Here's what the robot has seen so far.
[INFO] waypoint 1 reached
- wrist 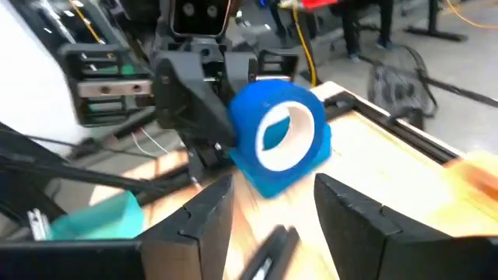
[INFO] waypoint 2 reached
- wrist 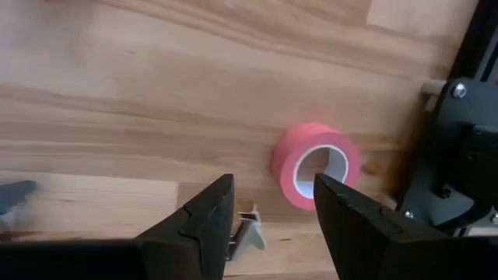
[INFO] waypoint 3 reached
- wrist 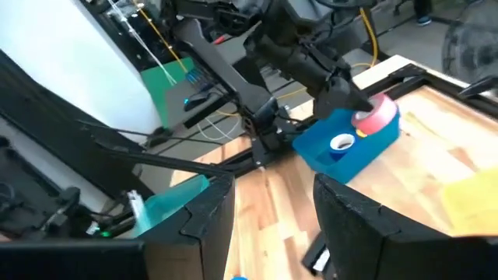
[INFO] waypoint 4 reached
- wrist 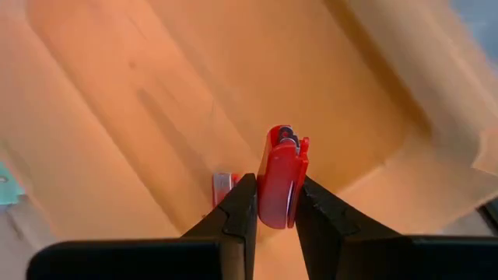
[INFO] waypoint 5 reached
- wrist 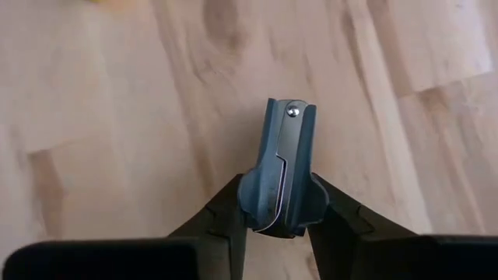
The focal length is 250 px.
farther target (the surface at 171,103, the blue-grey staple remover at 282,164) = The surface at 171,103
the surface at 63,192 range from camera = 12.3 cm
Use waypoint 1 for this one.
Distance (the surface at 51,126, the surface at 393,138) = 352.6 cm
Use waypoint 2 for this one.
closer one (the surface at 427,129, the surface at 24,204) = The surface at 24,204
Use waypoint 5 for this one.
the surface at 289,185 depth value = 8.8 cm
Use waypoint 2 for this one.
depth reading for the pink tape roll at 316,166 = 20.8 cm
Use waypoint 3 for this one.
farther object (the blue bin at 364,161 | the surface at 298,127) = The surface at 298,127
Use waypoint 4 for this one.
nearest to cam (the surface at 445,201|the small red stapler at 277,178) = The small red stapler at 277,178
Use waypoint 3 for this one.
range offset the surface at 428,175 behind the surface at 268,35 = 6.2 cm
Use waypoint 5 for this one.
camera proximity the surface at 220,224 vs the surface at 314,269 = The surface at 220,224
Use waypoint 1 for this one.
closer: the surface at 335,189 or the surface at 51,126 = The surface at 335,189
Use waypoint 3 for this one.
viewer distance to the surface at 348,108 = 39.6 cm
